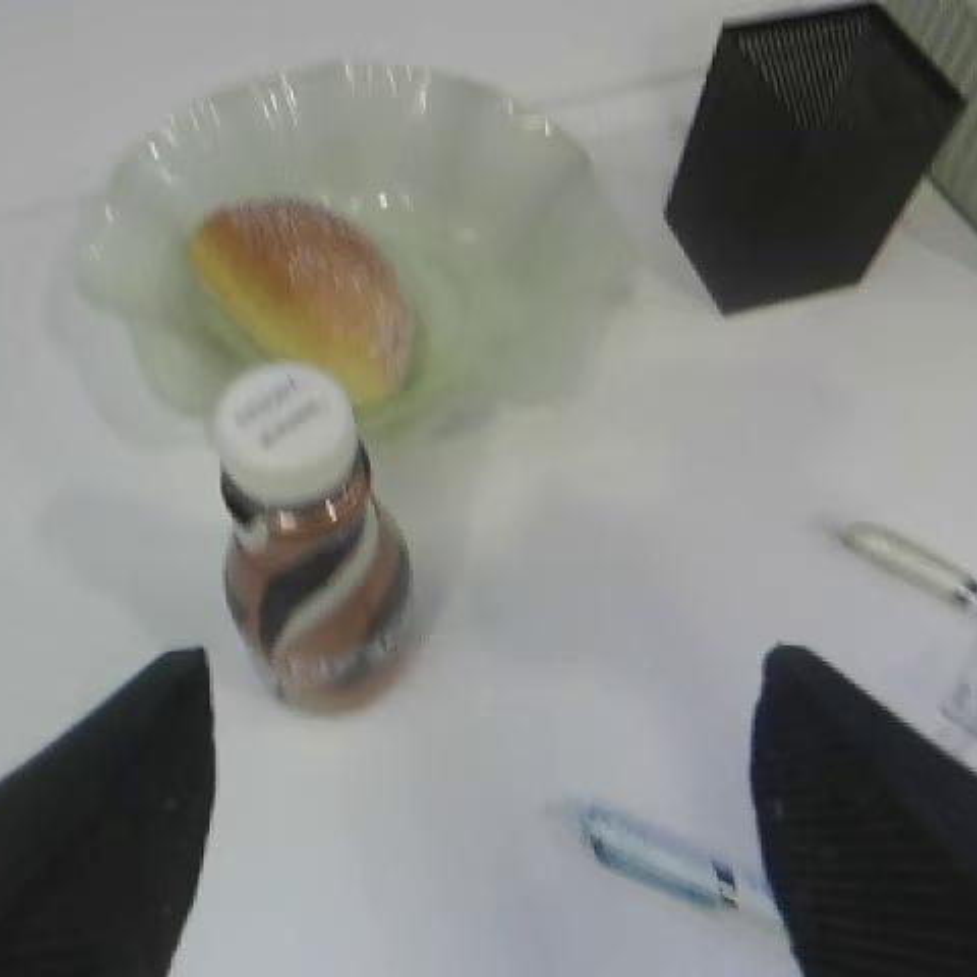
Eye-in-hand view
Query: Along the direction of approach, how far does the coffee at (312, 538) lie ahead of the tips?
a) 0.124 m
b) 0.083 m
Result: a
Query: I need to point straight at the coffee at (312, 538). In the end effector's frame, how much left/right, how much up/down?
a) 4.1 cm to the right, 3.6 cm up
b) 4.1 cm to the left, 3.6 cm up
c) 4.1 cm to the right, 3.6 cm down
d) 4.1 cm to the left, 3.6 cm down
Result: d
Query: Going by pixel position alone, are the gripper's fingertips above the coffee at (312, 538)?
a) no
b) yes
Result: a
